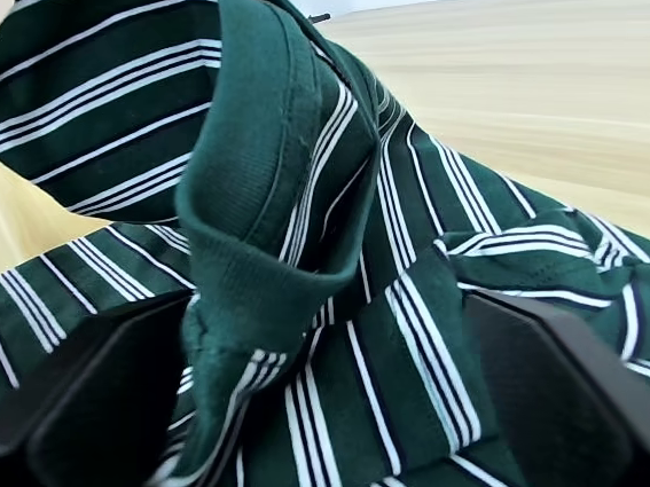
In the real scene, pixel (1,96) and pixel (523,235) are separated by 189 mm, point to point.
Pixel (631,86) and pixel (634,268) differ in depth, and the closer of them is pixel (634,268).
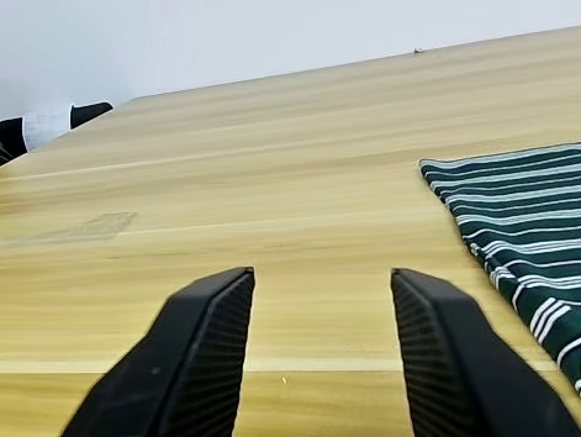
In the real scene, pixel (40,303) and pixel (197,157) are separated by 270 mm, point to point.
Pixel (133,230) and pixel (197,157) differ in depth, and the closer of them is pixel (133,230).
